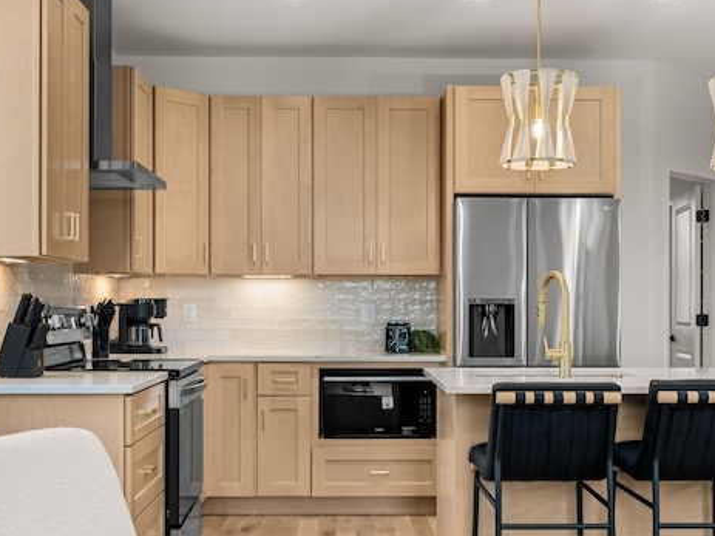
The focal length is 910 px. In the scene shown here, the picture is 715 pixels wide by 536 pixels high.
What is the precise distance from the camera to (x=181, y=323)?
5.74m

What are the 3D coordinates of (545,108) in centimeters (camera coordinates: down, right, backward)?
(-59, 70, -339)

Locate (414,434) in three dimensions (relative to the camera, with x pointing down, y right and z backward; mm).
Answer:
(945, 324, -5173)

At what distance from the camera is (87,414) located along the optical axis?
10.8ft

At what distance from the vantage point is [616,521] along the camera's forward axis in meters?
3.37

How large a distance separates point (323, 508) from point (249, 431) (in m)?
0.62

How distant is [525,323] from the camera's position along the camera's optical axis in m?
5.01

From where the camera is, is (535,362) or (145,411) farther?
(535,362)

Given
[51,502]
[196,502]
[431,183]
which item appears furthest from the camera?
[431,183]

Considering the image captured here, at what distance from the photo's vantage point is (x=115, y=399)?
3.29 metres

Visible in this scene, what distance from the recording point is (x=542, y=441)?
2913mm

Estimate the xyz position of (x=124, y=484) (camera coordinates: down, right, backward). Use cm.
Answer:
(79, -85, -333)

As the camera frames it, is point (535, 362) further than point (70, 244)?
Yes

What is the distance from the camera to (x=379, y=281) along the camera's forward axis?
575 cm

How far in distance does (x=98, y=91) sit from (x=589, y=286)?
276 cm

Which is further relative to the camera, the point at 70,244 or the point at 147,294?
the point at 147,294

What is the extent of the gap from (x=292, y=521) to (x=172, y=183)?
2040mm

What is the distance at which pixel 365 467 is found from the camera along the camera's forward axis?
16.9ft

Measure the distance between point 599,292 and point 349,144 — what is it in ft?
5.47

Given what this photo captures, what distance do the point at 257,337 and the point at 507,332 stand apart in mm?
1618

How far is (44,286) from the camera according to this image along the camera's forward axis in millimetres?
4330

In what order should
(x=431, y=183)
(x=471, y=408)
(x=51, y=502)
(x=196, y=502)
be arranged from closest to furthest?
(x=51, y=502)
(x=471, y=408)
(x=196, y=502)
(x=431, y=183)

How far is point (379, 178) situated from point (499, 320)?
1.10 m
